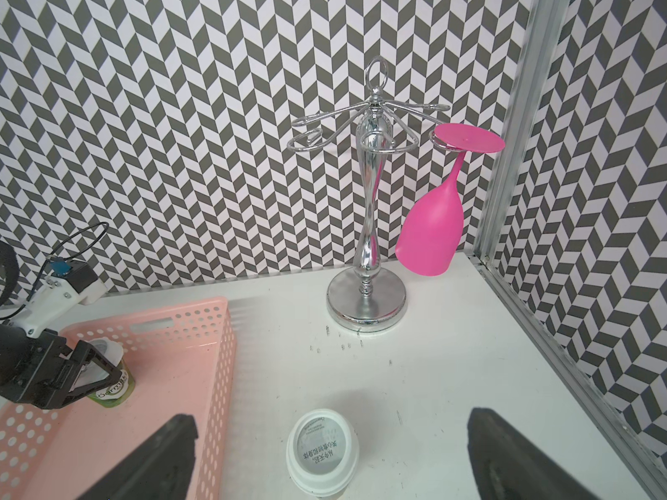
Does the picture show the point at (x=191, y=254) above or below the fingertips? In the picture, the point at (x=191, y=254) is above the fingertips.
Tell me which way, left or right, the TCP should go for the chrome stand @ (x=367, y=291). Right, judging by the image.
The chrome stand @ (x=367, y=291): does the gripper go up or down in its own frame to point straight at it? Go down.
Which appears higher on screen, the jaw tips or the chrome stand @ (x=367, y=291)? In the image, the chrome stand @ (x=367, y=291) appears higher than the jaw tips.
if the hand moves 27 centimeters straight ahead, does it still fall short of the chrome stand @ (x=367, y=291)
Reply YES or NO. YES.
